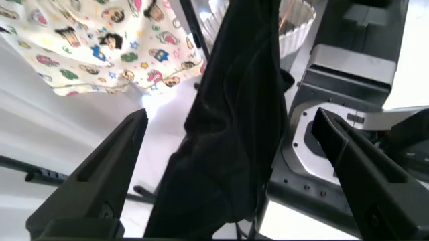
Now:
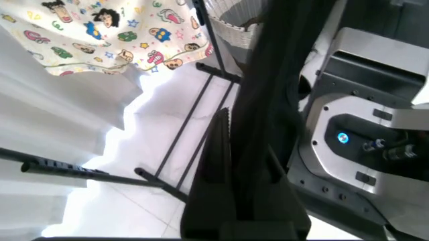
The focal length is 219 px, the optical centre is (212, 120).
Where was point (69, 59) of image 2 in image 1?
[75, 80]
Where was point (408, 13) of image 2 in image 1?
[373, 32]
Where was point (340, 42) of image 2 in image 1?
[315, 56]
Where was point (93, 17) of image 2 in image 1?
[99, 40]
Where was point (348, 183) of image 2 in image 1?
[328, 181]
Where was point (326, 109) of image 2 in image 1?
[305, 114]
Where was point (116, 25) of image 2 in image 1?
[120, 47]
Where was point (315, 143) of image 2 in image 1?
[296, 145]
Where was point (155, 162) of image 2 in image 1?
[154, 180]
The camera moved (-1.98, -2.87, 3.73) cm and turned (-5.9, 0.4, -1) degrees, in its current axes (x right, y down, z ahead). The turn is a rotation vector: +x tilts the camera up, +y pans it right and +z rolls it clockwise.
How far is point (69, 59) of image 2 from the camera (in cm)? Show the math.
In image 1: (75, 80)
Lens distortion: small
Without the rotation = (75, 80) rotated by (5.9, -0.4, 1) degrees = (70, 53)
Parallax in y = 53 - 59 = -6 px, too small to triangulate
Depth ≈ 61.8 cm
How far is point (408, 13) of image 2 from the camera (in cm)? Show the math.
In image 1: (373, 32)
Lens distortion: small
Without the rotation = (373, 32) rotated by (5.9, -0.4, 1) degrees = (380, 8)
Parallax in x = 380 - 408 = -28 px
Pixels from centre = 380 - 212 = 168 px
Depth = (focal length × move right - pixels from centre × move ahead) / parallax = (219 × (-1.98) - 168 × 3.73) / (-28) = (-433.62 - 626.64) / (-28) = -1060.26 / (-28) = 37.9 cm
